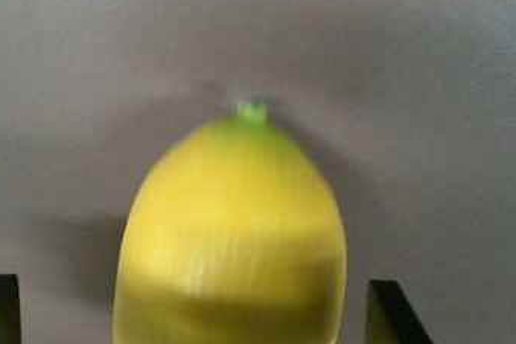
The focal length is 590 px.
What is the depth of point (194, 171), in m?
0.150
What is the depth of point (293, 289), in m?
0.141
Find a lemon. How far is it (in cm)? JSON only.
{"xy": [232, 261], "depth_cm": 13.8}
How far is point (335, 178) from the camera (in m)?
0.194
